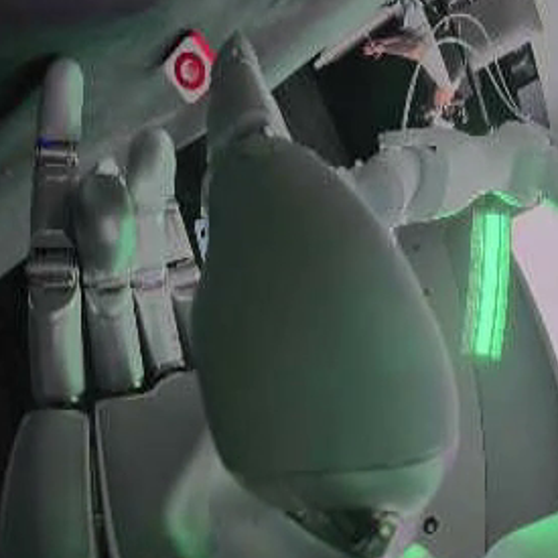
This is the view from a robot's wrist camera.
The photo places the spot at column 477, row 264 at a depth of 74.5cm.
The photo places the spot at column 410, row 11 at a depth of 97.3cm.
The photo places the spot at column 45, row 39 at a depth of 4.6cm.
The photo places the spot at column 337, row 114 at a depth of 244.1cm.
